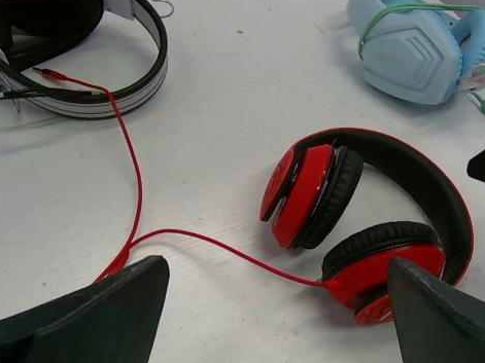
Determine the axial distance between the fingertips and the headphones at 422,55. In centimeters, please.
32.4 centimetres
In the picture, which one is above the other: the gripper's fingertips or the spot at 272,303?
The gripper's fingertips
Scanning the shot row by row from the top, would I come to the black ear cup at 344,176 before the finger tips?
Yes
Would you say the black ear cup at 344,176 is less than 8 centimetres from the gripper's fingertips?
No
